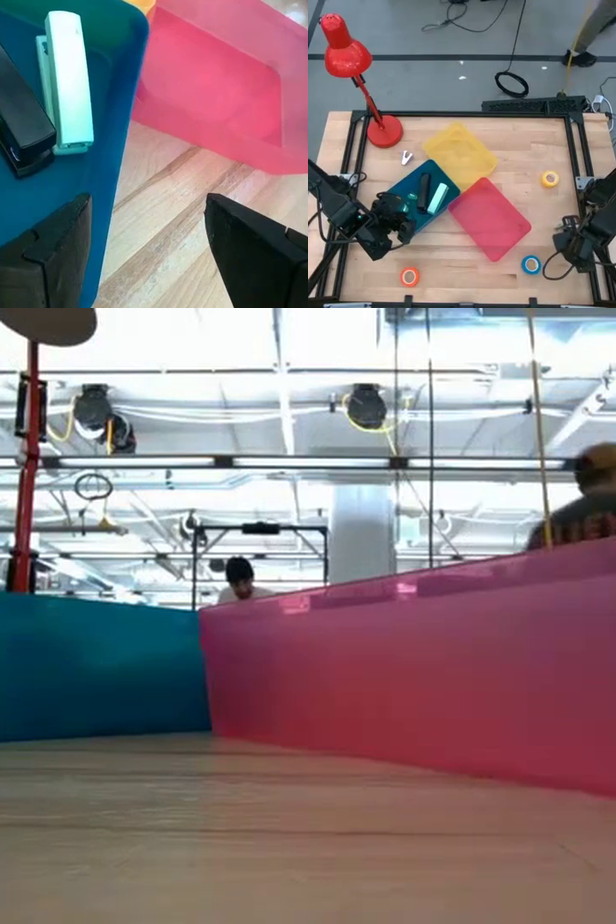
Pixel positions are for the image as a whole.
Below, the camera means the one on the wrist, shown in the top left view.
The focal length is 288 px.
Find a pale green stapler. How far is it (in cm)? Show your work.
Position in the image: (68, 82)
Opposite edges: (56, 11), (73, 153)
Size in the image = √((73 − 56)² + (153 − 11)²) = 143 px
Actual size ≈ 11.9 cm
Distance from the camera = focal length × actual size ÷ size in the image = 288 × 11.9 ÷ 143 = 24.0 cm
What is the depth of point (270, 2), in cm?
46.6
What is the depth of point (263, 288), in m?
0.070
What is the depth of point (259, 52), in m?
0.403
